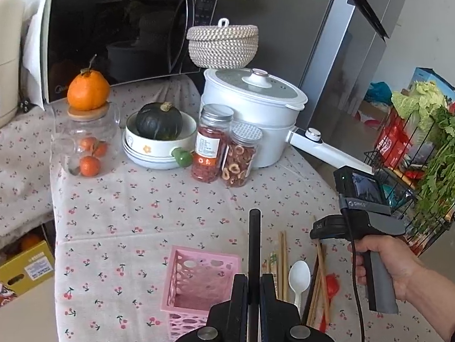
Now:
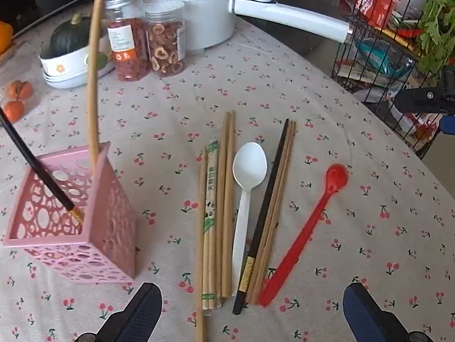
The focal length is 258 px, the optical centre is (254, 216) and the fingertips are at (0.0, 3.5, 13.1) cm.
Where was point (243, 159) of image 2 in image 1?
[295, 272]
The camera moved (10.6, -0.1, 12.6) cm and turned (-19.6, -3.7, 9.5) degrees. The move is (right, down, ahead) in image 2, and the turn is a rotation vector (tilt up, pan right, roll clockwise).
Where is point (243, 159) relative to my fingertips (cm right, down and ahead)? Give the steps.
Same point in image 1: (295, 272)
Lens distortion: small
Without the rotation = (295, 272) rotated by (19.6, 3.7, -9.5) degrees = (313, 174)
Disparity in x = 313 − 243 = 70 px
Pixels from centre = 313 − 254 = 59 px
Depth = (focal length × move right − pixels from centre × move ahead) / disparity = (258 × 10.6 − 59 × 12.6) / 70 = (2734.8 − 743.4) / 70 = 1991.4 / 70 = 28.4 cm
Right of the camera = (x − centre x) × depth / focal length = (243 − 254) × 28.4 / 258 = -1.2 cm
Down from the camera = (y − centre y) × depth / focal length = (159 − 216) × 28.4 / 258 = -6.3 cm
Offset = (right, down, depth) − fingertips = (-1.2, -6.3, 28.4) − (0.0, 3.5, 13.1) = (-1.2, -9.8, 15.3) cm
Would the fingertips close on that exact spot? no
